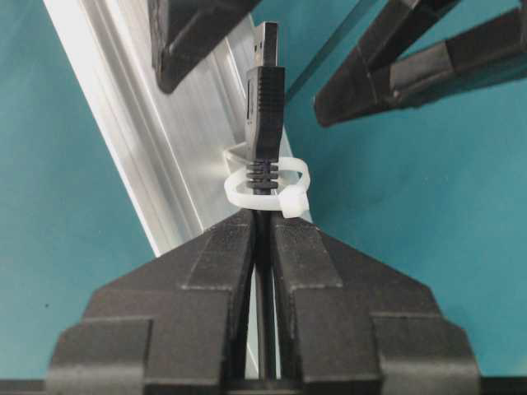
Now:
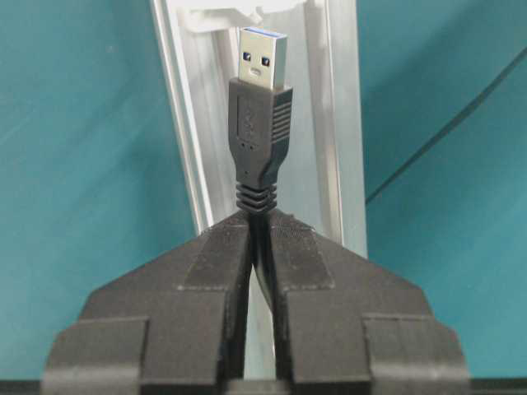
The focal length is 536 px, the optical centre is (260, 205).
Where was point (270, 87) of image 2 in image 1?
moved
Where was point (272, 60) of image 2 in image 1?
moved
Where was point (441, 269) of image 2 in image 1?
[400, 162]
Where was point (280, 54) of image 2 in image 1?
moved
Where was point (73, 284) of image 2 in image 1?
out of view
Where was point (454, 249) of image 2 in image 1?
[410, 138]
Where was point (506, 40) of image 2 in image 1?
out of view
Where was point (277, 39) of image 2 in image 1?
moved
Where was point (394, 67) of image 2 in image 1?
out of view
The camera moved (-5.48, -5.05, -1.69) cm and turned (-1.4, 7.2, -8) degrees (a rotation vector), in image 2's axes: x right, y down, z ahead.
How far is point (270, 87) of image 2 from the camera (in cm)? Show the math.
Match in image 1: it moved, so can't triangulate
Depth ≈ 13.3 cm
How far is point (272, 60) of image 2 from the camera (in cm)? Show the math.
Match in image 1: it moved, so can't triangulate
Depth ≈ 12.9 cm
